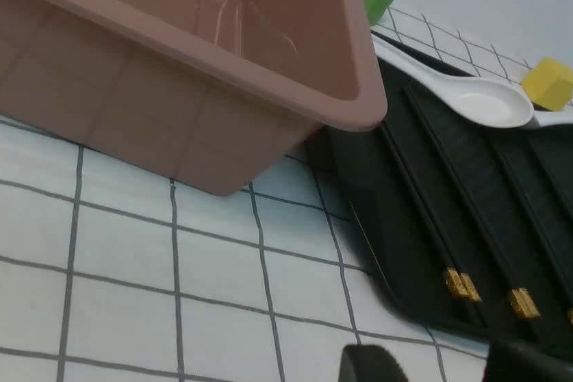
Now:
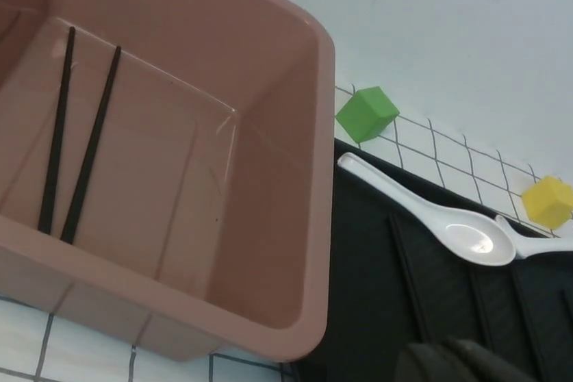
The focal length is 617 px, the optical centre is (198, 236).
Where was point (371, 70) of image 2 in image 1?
out of view
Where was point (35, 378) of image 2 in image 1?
[75, 201]
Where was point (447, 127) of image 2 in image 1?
[440, 22]
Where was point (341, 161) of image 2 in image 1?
hidden
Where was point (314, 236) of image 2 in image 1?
[356, 35]
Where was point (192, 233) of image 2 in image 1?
hidden
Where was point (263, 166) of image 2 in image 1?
[278, 15]
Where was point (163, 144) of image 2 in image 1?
[169, 12]
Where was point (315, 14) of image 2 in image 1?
out of view
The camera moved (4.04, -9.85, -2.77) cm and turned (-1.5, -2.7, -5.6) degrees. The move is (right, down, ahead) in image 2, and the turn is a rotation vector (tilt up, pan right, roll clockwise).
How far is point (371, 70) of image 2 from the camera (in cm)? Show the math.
Same point in image 1: out of view, so can't triangulate
Estimated depth ≈ 60.9 cm
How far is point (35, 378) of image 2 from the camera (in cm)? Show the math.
Same point in image 1: (75, 201)
Lens distortion: small
With the camera's turn undone = (75, 201) rotated by (1.5, 2.7, 5.6) degrees = (109, 175)
Disparity in y = 175 - 378 = -203 px
Pixels from centre = 175 - 236 = -61 px
Depth = (focal length · move down - pixels from centre · move ahead) / disparity = (617 · (-9.85) - (-61) · (-2.77)) / (-203) = (-6077.45 - 168.97) / (-203) = -6246.42 / (-203) = 30.8 cm
